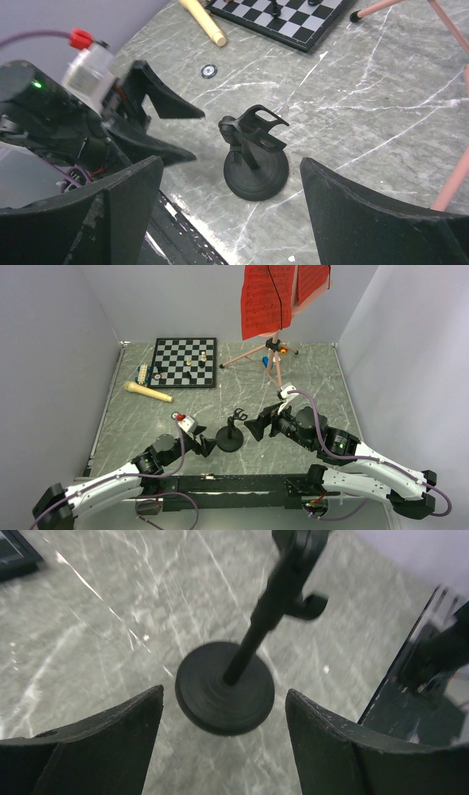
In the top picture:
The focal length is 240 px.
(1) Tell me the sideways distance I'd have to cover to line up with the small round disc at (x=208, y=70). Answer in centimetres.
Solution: Left: 6.6 centimetres.
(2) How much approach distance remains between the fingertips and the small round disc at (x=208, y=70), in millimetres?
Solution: 386 millimetres.
